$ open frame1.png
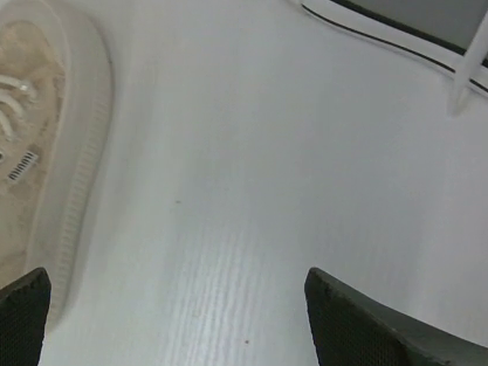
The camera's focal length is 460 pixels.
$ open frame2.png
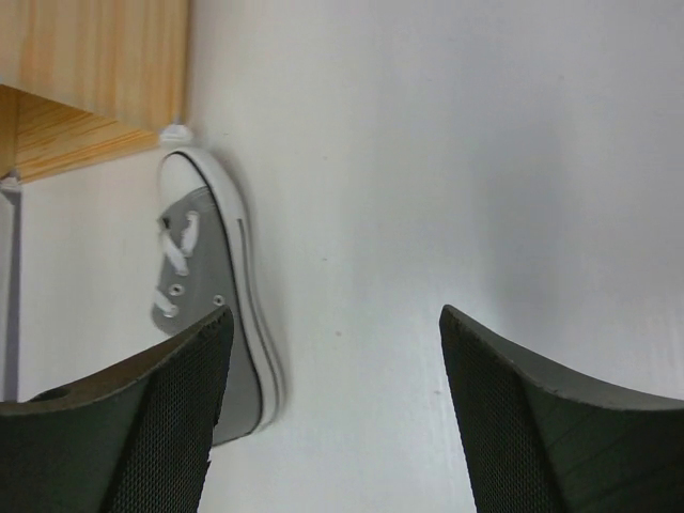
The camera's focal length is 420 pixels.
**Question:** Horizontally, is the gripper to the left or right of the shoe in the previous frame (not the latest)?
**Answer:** right

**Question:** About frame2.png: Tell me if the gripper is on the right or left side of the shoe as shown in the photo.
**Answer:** right

